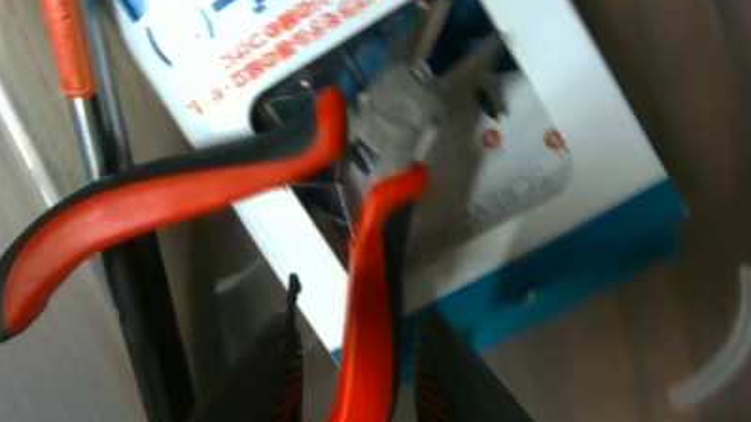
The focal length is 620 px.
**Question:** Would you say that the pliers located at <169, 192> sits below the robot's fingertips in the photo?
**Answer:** no

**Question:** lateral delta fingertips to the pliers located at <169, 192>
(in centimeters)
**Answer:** 3.3 cm left

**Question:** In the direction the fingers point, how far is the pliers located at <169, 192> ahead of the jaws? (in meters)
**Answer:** 0.023 m

